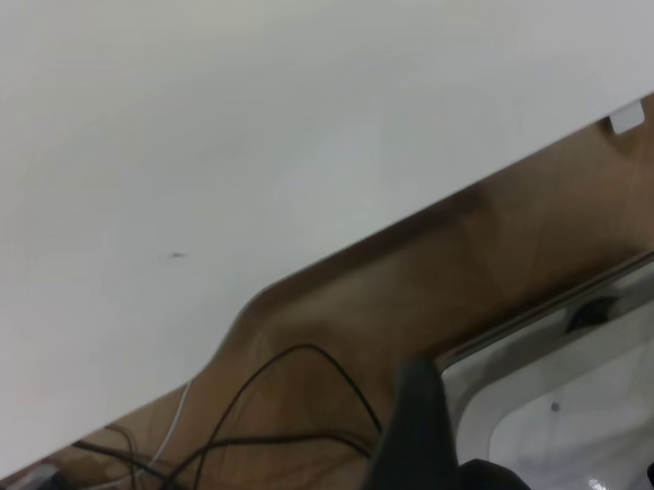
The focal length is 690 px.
**Is distance camera to the spot at (479, 231) smaller than 200 cm? Reply YES or NO.**
YES

**Is the camera closer to the white base plate near (573, 412) than to the spot at (368, 33)? Reply YES or NO.**
NO

**how far behind the spot at (54, 179), depth-wise, is the spot at (382, 290)? Answer in a sentence.**
The spot at (382, 290) sits 58.4 cm further back.

**how far is the spot at (54, 179) from the white base plate near (573, 412) in real life
Tell me briefly.**
About 62.0 cm.

**please estimate depth for the spot at (200, 232)
Answer in a sentence.**
That's 32.5 cm.

**For the log: distance between the spot at (377, 68) and the spot at (461, 118)? Tell me briefly.**
roughly 4.9 cm

